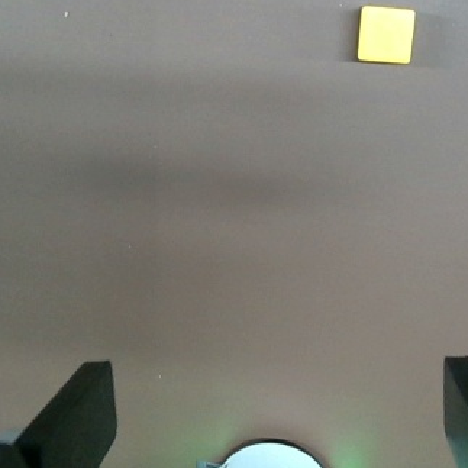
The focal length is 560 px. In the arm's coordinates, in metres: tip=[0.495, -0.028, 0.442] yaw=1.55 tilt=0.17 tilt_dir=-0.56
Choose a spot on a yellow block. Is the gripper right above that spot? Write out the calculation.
Yellow block: at (386, 36)
Where the gripper would land: (338, 112)
Error right in the picture ≈ 0.046 m
Error up in the picture ≈ 0.080 m
Picture right, in the arm's axes = (cos(yaw), sin(yaw)) = (cos(1.55), sin(1.55)) = (0.021, 1.000)
Picture up, in the arm's axes = (-sin(yaw), cos(yaw)) = (-1.000, 0.021)
Move = error right × picture right + error up × picture up = 0.046 × (0.021, 1.000) + 0.080 × (-1.000, 0.021) = (-0.079, 0.048) m
Target = tip + move = (0.495, -0.028) + (-0.079, 0.048) = (0.416, 0.020) m
Distance to move = √((-0.079)² + 0.048²) = 0.092 m
Lined up (within 0.02 m)? 0.092 ≥ 0.02, so no
